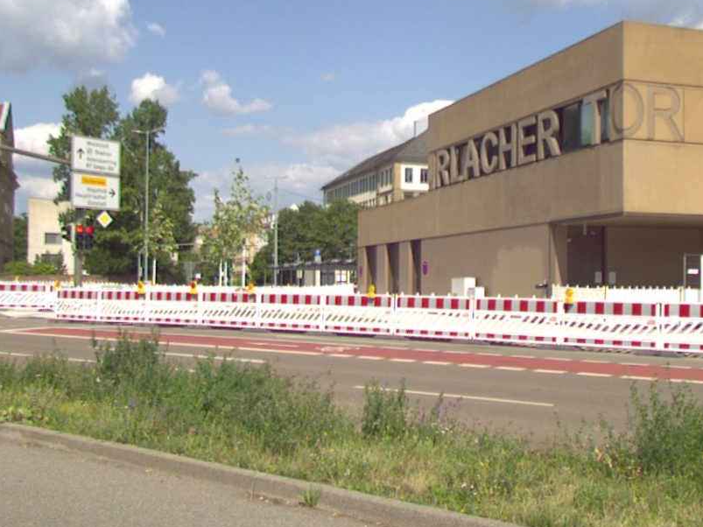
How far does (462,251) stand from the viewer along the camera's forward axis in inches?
1201

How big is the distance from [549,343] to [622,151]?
5.71 metres

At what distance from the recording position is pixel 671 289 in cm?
2287

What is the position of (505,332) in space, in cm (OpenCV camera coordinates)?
(405, 174, 2281)

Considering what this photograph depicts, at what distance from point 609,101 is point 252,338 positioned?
1065 cm

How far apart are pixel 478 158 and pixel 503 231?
11.8 ft

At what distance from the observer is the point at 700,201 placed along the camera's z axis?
21.9 meters

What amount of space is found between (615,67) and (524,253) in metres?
6.42

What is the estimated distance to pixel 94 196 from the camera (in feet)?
98.0

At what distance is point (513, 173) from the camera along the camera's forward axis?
2686cm

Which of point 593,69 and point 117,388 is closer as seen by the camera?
point 117,388

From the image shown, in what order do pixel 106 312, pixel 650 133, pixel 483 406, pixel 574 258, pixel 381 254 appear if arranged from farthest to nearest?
pixel 381 254 > pixel 106 312 > pixel 574 258 > pixel 650 133 > pixel 483 406

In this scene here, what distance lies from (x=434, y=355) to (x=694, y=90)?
10868mm

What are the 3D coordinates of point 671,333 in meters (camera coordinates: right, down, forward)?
(8.30, 1.75, 22.53)

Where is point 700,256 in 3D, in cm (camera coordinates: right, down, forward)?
(1058, -21, 2628)

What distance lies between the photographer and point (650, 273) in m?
25.6

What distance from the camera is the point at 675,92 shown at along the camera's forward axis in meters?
21.8

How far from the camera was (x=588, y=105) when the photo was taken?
76.0ft

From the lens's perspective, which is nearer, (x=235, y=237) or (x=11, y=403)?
(x=11, y=403)

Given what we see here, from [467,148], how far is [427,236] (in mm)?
4638

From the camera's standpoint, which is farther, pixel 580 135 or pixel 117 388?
pixel 580 135

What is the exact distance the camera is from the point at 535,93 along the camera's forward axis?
25636mm

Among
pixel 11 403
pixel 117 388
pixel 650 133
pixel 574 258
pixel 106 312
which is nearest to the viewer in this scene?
pixel 11 403
